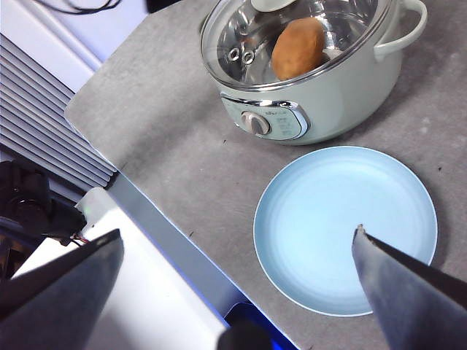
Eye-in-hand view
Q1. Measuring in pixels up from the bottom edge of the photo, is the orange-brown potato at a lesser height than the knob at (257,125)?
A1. no

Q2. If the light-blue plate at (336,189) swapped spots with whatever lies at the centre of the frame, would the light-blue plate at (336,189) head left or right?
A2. left

